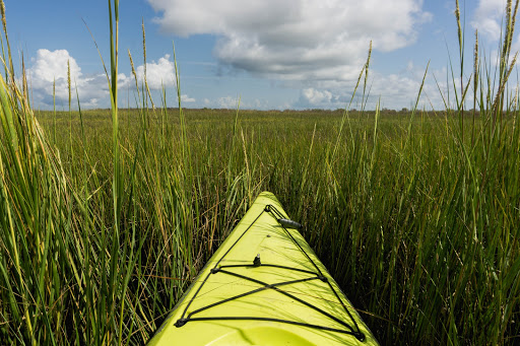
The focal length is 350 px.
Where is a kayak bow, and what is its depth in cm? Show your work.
Location: (263, 291)
Endpoints: (182, 297), (340, 291)
Size in pixels = sqrt((340 - 182)^2 + (297 - 291)^2) = 158 px
Actual size ≈ 42.0 cm
Distance from the camera = focal length * actual size / size in pixels = 350 * 42.0 / 158 = 93.0 cm
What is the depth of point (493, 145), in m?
0.798
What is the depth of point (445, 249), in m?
0.813
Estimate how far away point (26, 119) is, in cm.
68.9
